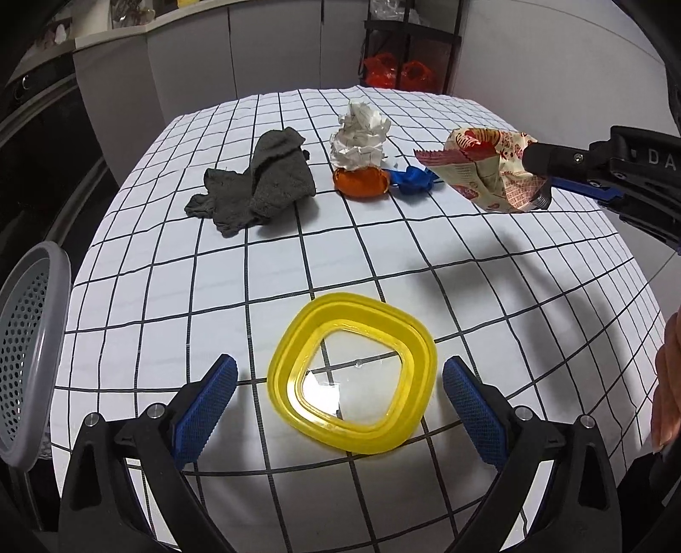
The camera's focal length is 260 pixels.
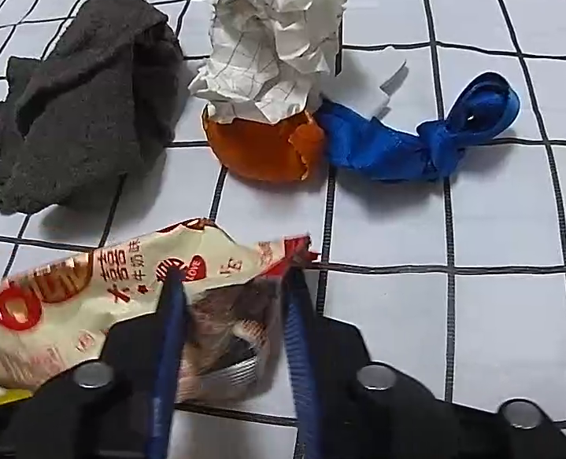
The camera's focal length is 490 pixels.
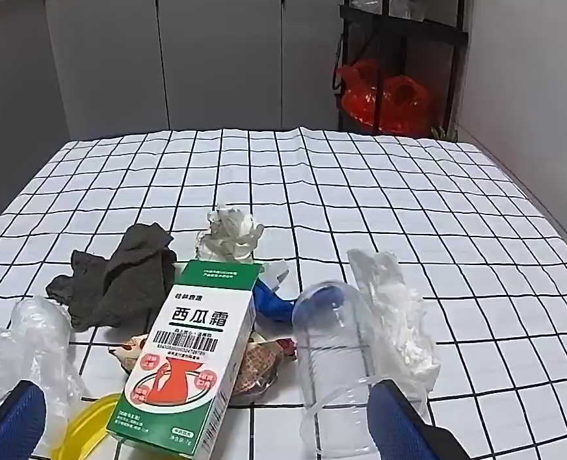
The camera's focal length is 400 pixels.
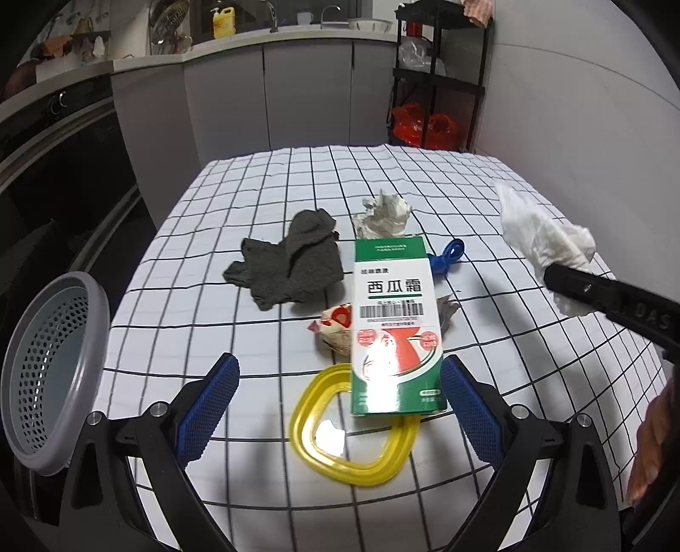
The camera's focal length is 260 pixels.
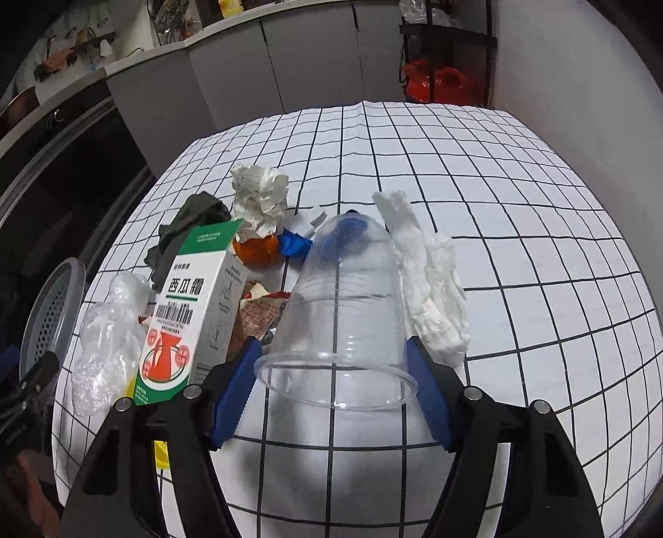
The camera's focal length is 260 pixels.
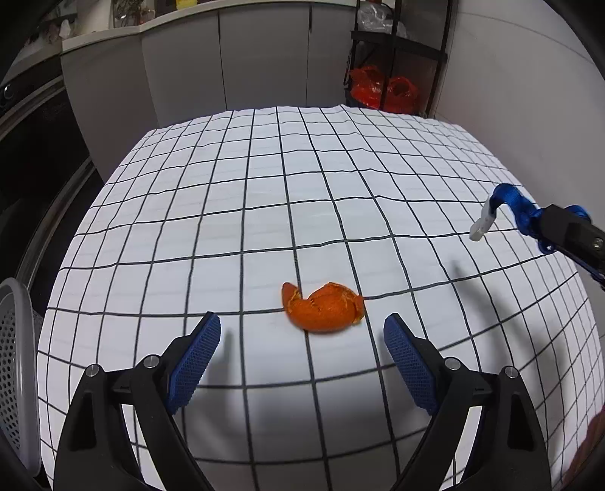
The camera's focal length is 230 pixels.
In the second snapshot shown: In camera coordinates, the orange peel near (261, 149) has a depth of 0.15 m.
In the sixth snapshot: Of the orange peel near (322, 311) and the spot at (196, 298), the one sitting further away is the spot at (196, 298).
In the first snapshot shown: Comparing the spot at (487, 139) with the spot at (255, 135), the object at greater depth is the spot at (255, 135).
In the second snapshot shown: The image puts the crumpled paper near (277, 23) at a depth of 0.13 m.
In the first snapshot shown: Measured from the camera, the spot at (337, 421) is 0.11 m away.
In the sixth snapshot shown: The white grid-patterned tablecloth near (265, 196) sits 0.20 m from the camera.
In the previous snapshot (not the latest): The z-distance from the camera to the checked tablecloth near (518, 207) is 0.19 m.
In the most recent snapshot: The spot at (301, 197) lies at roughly 0.20 m from the camera.
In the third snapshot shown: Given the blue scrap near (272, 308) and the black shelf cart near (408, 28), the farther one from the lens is the black shelf cart.
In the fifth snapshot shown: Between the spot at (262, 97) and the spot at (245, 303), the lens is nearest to the spot at (245, 303).
